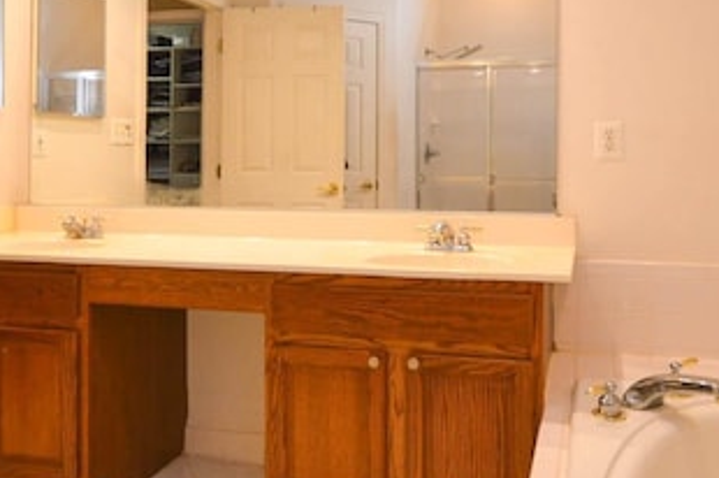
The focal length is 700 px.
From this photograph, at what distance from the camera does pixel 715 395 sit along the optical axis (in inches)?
59.1

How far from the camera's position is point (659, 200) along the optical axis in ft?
6.53

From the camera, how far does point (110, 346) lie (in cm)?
211

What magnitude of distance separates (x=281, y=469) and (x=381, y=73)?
1.20 m

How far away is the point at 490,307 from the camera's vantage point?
1680 mm

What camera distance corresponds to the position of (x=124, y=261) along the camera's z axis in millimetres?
1909

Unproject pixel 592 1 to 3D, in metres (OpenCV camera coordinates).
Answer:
(0.69, -0.70, 1.97)

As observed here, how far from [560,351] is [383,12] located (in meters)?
1.18

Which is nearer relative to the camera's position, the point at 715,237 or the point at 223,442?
the point at 715,237

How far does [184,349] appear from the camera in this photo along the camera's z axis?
251cm

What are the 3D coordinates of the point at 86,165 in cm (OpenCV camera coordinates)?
(-99, -28, 258)

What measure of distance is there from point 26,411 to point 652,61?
203 cm

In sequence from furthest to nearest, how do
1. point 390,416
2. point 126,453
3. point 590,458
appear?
point 126,453 → point 390,416 → point 590,458

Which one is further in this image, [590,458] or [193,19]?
[193,19]

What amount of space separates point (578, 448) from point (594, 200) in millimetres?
904

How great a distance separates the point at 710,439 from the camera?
4.90 feet

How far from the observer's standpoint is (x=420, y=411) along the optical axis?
69.6 inches

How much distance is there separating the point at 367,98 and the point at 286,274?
2.45 feet

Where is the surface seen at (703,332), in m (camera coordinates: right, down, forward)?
(0.96, 0.25, 1.98)

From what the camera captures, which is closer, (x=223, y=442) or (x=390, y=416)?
(x=390, y=416)

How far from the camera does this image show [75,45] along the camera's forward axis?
257 cm

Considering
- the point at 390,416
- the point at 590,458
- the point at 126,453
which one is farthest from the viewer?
the point at 126,453

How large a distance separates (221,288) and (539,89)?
3.56ft
